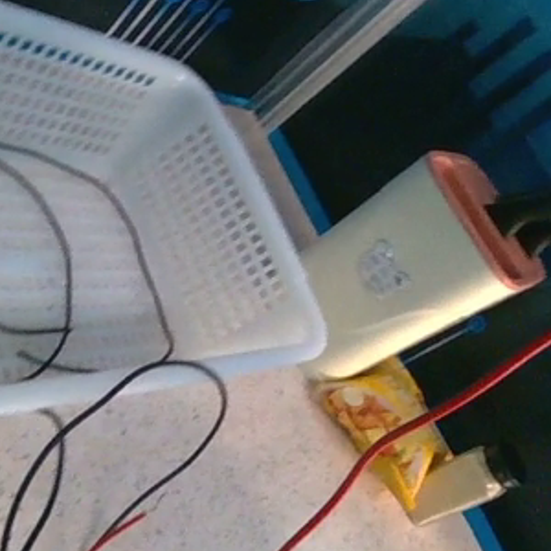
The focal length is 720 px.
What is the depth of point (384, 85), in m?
0.834
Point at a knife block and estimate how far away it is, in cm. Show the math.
Position in the image: (419, 258)
Edge pixels: (367, 202), (433, 335)
Apparent size = sqrt((433 - 367)^2 + (335 - 202)^2) = 148 px
Physical size ≈ 12.5 cm
Distance from the camera = focal length * physical size / apparent size = 720 * 12.5 / 148 = 60.8 cm
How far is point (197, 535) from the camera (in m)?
0.476
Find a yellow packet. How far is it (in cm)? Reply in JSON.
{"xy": [373, 401], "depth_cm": 64.5}
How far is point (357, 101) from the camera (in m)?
0.858
